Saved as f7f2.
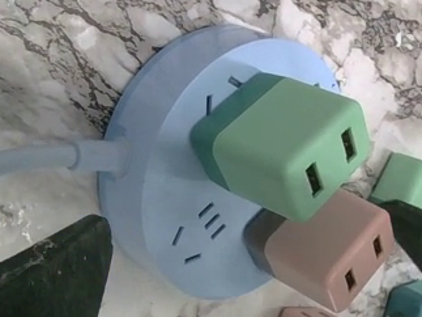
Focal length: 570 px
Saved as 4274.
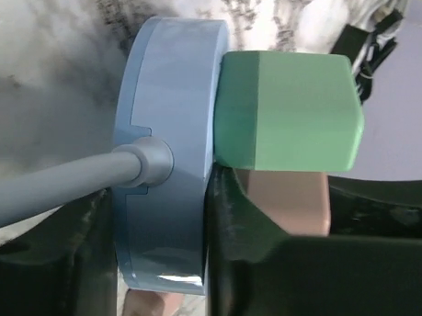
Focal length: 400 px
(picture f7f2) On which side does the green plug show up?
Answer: right
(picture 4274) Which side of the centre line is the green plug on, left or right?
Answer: right
